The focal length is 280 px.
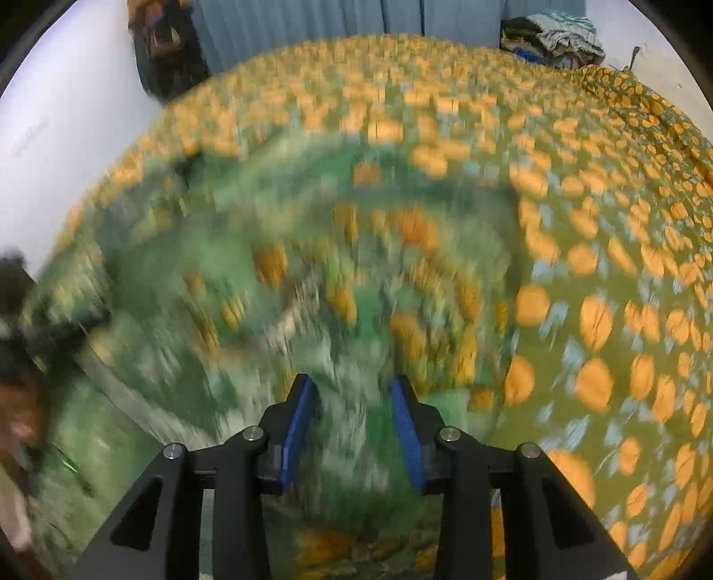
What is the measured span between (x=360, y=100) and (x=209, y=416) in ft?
1.48

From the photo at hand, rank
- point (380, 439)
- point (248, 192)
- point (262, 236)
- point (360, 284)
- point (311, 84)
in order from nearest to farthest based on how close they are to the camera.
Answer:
point (380, 439) < point (360, 284) < point (262, 236) < point (248, 192) < point (311, 84)

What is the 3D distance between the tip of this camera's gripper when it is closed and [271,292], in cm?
5.9

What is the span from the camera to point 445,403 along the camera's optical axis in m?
0.10

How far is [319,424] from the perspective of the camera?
0.10 m

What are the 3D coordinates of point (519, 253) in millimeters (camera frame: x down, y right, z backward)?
(-39, 125, -171)

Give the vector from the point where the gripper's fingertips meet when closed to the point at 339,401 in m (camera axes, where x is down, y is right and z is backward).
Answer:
(0.001, -0.005, 0.024)

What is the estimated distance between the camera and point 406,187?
174mm

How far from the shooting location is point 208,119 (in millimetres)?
442

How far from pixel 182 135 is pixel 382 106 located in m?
0.43

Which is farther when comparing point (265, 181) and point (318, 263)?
point (265, 181)

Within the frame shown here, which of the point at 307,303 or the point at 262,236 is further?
the point at 262,236

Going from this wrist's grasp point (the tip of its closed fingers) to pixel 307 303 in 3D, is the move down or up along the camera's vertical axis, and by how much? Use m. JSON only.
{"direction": "up", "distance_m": 0.038}

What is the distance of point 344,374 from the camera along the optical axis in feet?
0.35

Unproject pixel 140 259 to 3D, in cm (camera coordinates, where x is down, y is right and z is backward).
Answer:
(-3.8, -16.8, -16.9)

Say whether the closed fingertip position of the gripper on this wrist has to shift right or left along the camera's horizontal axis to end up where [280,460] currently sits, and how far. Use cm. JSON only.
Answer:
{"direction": "left", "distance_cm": 2.0}

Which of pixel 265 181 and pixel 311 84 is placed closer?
pixel 265 181

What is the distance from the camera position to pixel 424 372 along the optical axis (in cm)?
10.4

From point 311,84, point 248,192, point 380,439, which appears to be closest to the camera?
point 380,439

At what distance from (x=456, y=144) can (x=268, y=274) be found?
26.3 centimetres

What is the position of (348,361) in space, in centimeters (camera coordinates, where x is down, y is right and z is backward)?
(2.2, -0.1, -10.9)

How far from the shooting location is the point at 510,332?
14.4cm

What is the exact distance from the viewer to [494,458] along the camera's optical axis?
0.06m

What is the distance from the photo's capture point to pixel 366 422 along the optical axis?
10.2 centimetres

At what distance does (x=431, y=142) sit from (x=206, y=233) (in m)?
0.25

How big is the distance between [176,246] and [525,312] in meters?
0.24

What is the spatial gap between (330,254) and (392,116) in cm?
29.3
